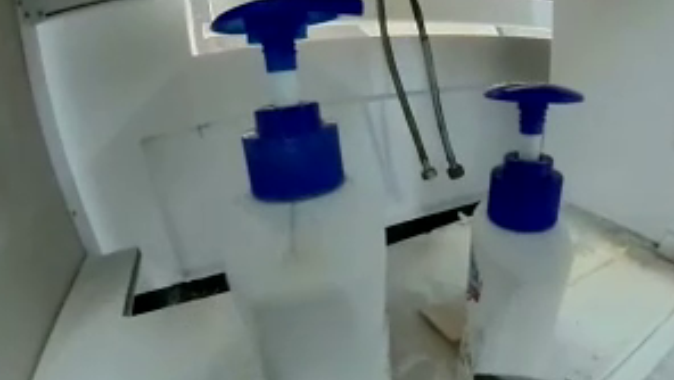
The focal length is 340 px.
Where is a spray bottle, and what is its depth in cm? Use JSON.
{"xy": [306, 242], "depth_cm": 8.9}
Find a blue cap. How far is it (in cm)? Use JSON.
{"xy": [522, 201], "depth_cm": 12.4}
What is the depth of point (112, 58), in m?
0.341
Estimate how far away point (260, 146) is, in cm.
9.1
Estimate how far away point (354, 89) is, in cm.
50.8
